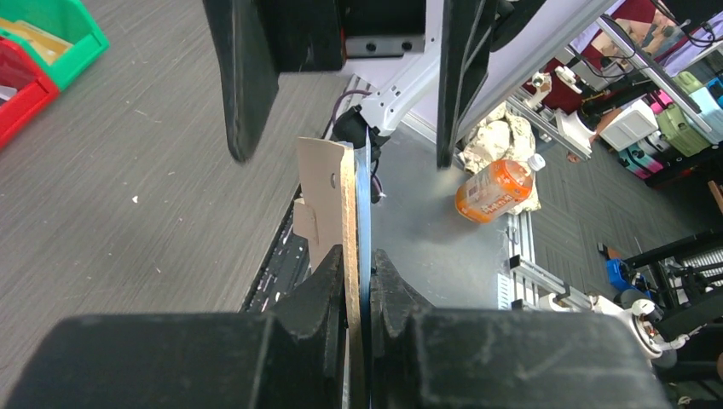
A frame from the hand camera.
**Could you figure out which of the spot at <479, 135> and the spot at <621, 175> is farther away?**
spot at <621, 175>

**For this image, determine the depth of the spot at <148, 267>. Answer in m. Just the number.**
0.462

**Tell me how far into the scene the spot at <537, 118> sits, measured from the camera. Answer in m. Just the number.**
1.286

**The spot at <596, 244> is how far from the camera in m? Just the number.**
2.950

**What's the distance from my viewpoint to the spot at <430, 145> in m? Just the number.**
0.919

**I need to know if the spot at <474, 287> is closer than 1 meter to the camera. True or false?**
true

